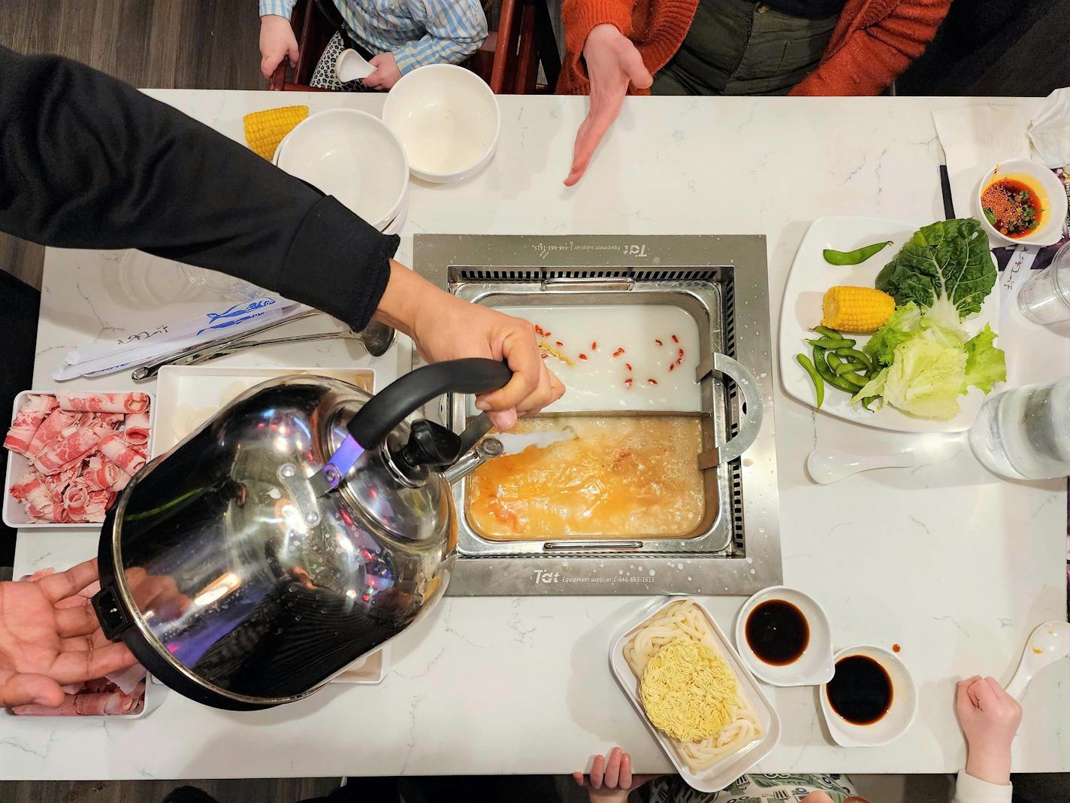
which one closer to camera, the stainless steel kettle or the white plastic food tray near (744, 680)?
The stainless steel kettle.

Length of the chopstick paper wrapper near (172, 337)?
About 24.9 centimetres.

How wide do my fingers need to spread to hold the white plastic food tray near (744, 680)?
About 9.8 centimetres.

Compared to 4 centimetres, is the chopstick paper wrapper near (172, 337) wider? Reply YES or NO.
NO.

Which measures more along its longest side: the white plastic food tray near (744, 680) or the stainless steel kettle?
The stainless steel kettle.

